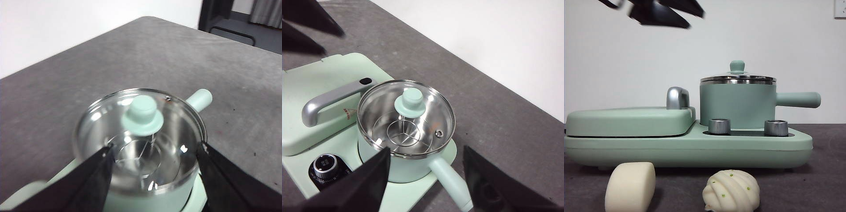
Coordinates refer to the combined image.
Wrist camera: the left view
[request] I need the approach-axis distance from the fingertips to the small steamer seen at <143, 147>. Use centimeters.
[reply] Approximately 17.9 cm
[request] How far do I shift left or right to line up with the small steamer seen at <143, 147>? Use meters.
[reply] Left by 0.021 m
